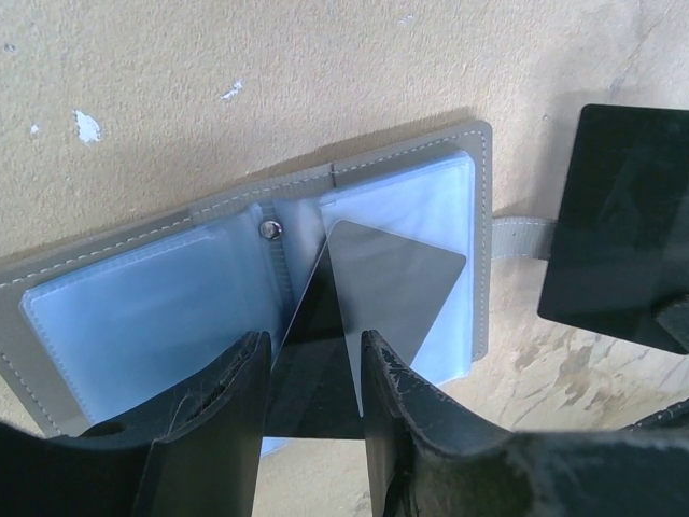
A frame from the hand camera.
Please tell me the depth of the surface at (335, 179) as seen from the camera. Answer: Roughly 0.142 metres
The surface at (180, 337) vs the surface at (565, 379): is the first one nearer the camera? Answer yes or no. Answer: Yes
Which of the surface at (367, 367) and the surface at (559, 65) is at the front, depth-wise? Answer: The surface at (367, 367)
Taking 0.3 metres as the threshold, is the surface at (279, 124) beyond it from the camera? Answer yes or no. Answer: No
Camera distance of the surface at (12, 340)? Answer: Roughly 0.123 metres
